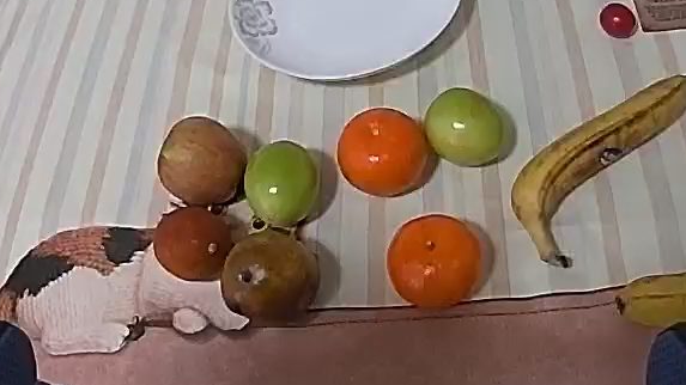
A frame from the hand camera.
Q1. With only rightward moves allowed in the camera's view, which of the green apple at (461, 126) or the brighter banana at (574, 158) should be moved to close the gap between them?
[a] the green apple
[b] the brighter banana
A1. a

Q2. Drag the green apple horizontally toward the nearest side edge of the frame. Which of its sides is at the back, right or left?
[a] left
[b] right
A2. a

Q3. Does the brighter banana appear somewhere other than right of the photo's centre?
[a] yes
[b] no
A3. b

